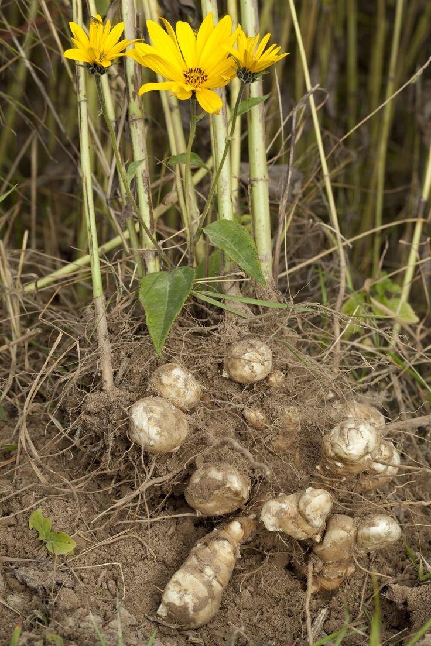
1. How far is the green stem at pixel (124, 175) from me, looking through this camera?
814 mm
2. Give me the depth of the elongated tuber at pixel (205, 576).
764 mm
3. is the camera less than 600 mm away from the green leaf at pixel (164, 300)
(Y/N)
N
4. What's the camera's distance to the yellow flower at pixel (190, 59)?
778 mm
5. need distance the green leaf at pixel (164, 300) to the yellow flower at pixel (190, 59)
191 mm
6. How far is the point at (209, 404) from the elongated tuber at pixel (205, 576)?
151 mm
